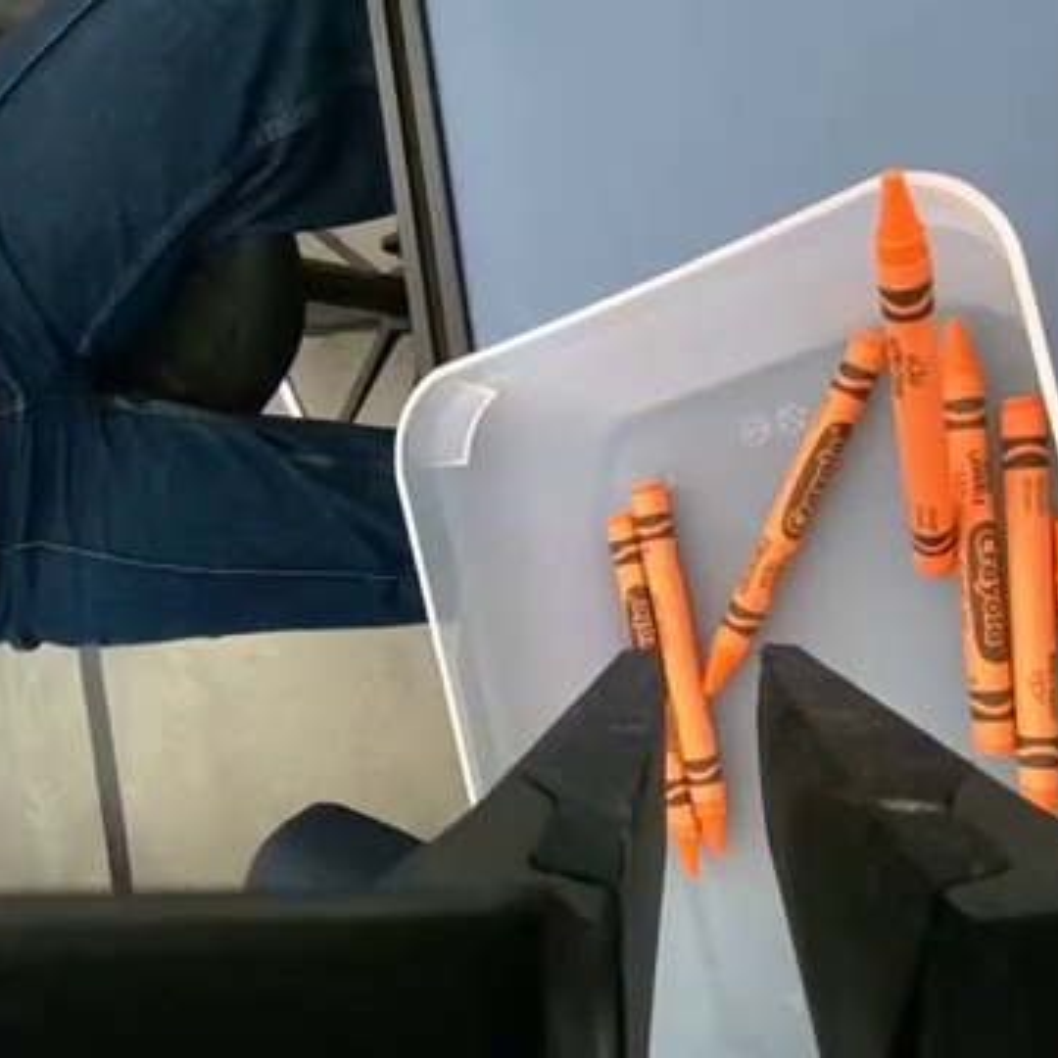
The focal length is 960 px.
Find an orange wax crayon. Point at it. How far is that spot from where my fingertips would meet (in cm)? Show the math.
Where the fingertips would meet: pixel (719, 692), depth ~ 10.9 cm
Orange wax crayon: pixel (648, 495), depth ~ 23.8 cm
Forward = object depth - fingertip depth = 23.8 - 10.9 = 12.9 cm
Right of the fingertips ~ -0.5 cm
Down from the fingertips ~ -2.7 cm
Straight-line distance = sqrt(forward**2 + right**2 + down**2) = sqrt(12.9**2 + (-0.5)**2 + (-2.7)**2) = 13.2 cm
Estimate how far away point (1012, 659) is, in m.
0.197
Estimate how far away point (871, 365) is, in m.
0.212
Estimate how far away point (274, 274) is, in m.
0.687
